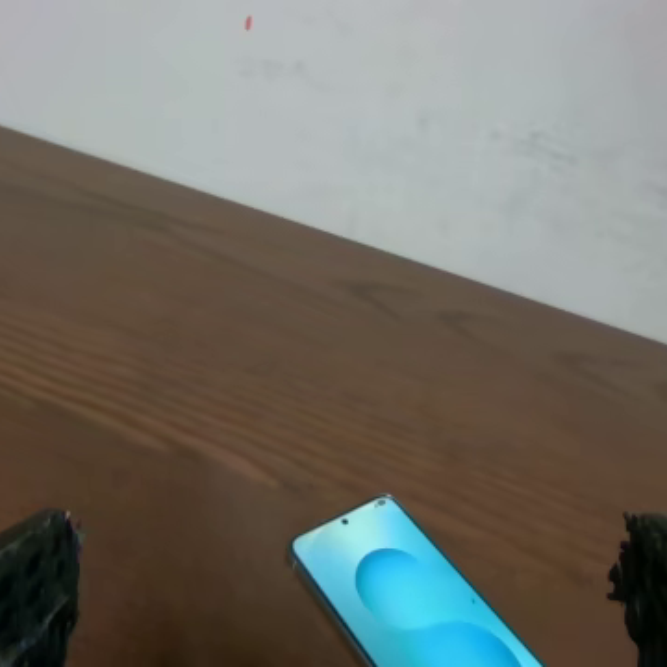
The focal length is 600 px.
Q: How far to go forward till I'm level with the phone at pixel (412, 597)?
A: 12.3 centimetres
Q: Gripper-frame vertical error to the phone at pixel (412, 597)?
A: down 15.7 centimetres
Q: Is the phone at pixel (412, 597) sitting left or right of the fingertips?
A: right
